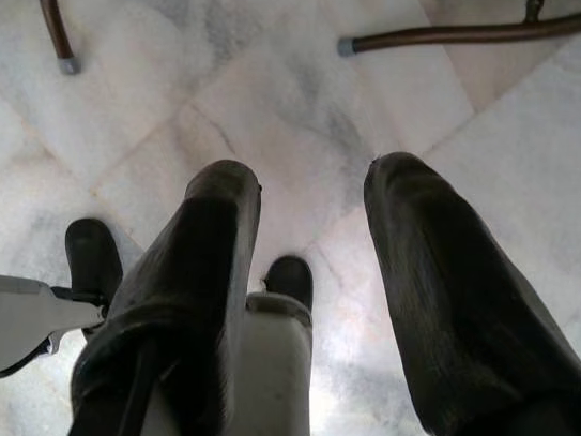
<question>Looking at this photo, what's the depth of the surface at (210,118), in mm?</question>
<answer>About 635 mm.</answer>
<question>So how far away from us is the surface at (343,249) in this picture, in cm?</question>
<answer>The depth is 63.3 cm.</answer>
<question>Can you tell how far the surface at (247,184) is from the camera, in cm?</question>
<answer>8.9 cm, roughly.</answer>
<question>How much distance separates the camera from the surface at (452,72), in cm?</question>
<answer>Maybe 62.0 cm.</answer>
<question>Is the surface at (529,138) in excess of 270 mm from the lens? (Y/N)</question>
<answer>Y</answer>
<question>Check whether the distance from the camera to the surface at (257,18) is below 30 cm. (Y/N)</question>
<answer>N</answer>
